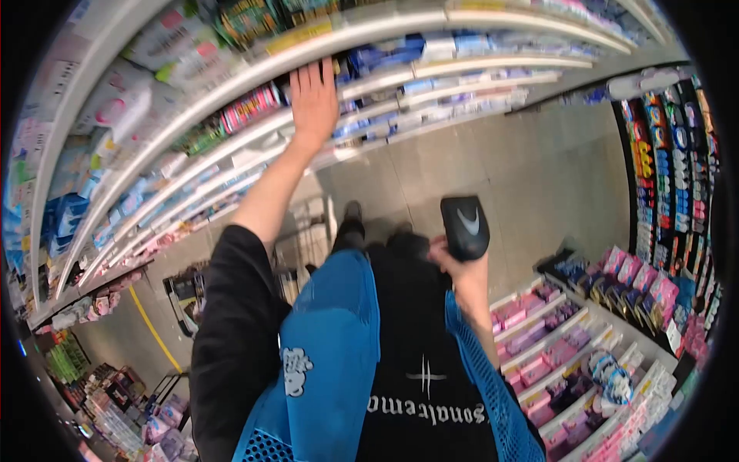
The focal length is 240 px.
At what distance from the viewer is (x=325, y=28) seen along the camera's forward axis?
0.22 meters

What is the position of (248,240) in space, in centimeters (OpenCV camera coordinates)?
(-15.9, 1.6, 29.2)

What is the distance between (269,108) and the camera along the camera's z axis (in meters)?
0.40

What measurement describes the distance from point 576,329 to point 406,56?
63.55 inches

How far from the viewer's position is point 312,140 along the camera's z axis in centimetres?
36.3

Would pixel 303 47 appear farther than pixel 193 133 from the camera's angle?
No

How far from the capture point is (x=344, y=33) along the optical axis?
242mm

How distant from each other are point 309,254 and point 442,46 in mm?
1352

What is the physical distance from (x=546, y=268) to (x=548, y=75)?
4.837 ft

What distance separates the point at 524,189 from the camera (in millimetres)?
1504

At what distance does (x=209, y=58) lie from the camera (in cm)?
19.6

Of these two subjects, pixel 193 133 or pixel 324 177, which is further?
pixel 324 177

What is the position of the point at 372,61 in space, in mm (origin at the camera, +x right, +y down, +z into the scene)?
(10, -323, 379)

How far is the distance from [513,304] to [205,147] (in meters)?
1.89

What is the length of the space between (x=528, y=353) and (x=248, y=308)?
1.47 m

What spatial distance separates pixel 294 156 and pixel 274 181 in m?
0.05

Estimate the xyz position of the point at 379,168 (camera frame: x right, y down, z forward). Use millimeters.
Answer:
(75, -358, 1402)

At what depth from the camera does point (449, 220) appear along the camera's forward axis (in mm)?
322

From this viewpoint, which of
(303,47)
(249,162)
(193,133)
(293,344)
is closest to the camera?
(293,344)

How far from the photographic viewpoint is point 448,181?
1441mm

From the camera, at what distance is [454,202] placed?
32.6 cm

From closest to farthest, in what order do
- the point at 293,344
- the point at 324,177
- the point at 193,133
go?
the point at 293,344
the point at 193,133
the point at 324,177

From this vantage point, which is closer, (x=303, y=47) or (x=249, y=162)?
(x=303, y=47)
